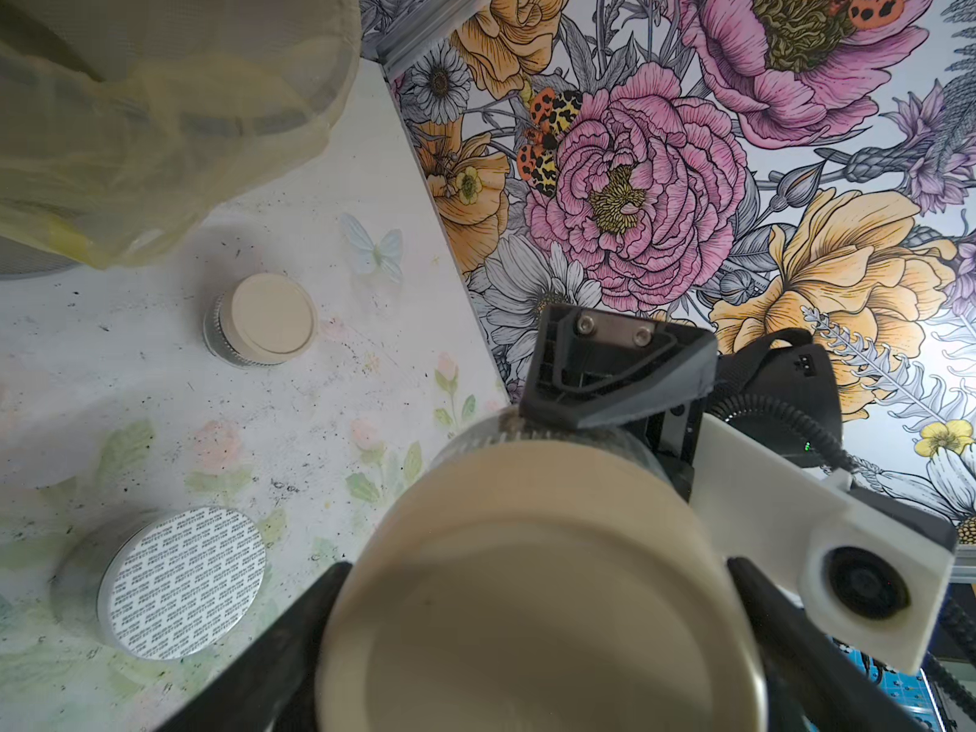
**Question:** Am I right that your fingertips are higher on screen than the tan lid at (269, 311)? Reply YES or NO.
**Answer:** NO.

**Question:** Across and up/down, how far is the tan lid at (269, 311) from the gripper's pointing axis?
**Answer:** Left: 253mm, down: 50mm.

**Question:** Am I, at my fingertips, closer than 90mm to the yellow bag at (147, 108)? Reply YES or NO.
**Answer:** NO.

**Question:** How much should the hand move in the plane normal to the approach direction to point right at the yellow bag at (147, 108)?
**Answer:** Left: 148mm, up: 96mm.

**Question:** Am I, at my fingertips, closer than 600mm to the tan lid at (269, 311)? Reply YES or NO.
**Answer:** YES.

